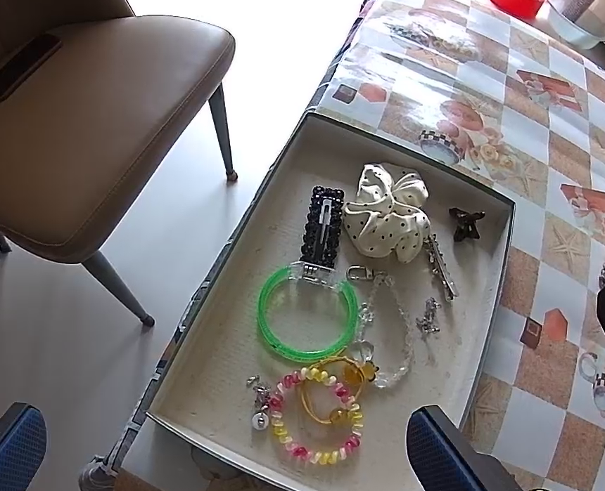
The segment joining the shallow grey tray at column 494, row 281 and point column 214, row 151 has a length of 890 millimetres.
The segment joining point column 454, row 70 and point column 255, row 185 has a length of 653 millimetres.
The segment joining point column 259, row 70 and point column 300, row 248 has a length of 1038 millimetres.
